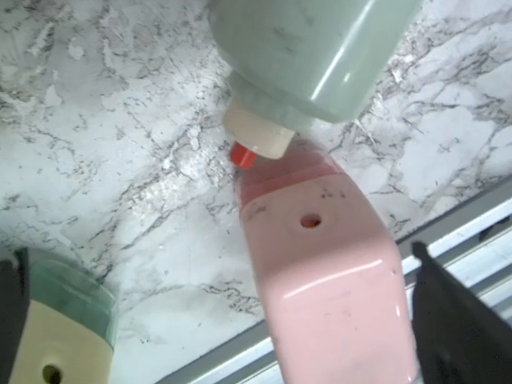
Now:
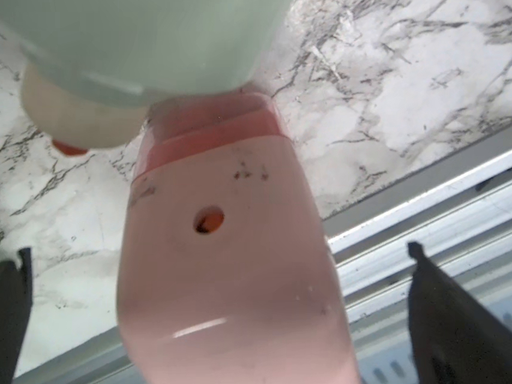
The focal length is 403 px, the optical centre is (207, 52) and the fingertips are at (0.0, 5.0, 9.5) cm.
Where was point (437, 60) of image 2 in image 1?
[441, 131]
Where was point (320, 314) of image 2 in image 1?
[391, 275]
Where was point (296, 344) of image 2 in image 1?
[376, 296]
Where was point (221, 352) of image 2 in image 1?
[328, 301]
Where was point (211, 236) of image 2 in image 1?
[315, 229]
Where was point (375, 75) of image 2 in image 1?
[399, 141]
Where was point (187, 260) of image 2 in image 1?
[301, 243]
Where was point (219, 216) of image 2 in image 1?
[317, 219]
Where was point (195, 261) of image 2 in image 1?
[306, 244]
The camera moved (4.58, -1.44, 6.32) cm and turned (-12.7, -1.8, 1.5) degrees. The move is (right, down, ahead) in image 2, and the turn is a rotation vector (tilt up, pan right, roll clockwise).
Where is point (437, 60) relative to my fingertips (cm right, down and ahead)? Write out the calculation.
Same point in image 1: (441, 131)
Lens distortion: small, but non-square pixels can throw off triangulation
Depth by eye ≈ 15.1 cm
Right of the camera = (x - centre x) * depth / focal length = (437 - 207) * 15.1 / 403 = 8.6 cm
Down from the camera = (y - centre y) * depth / focal length = (60 - 52) * 15.1 / 403 = 0.3 cm
Offset = (right, down, depth) - fingertips = (8.6, 0.3, 15.1) - (0.0, 5.0, 9.5) = (8.6, -4.7, 5.6) cm
Between the fingers? no
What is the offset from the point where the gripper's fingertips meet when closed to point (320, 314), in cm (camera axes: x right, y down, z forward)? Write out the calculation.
Same point in image 1: (391, 275)
Lens distortion: small
With the camera's turn undone = (391, 275) rotated by (12.7, 1.8, -1.5) degrees = (394, 167)
Disparity in y = 167 - 314 = -147 px
Pixels from centre = 167 - 52 = 115 px
Depth = (focal length * move down - pixels from centre * move ahead) / disparity = (403 * (-1.44) - 115 * 6.32) / (-147) = (-580.32 - 726.8) / (-147) = -1307.12 / (-147) = 8.9 cm
Right of the camera ≈ 2.5 cm
Down from the camera ≈ 5.4 cm
Offset = (right, down, depth) - fingertips = (2.5, 5.4, 8.9) - (0.0, 5.0, 9.5) = (2.5, 0.4, -0.6) cm
Between the fingers? maybe
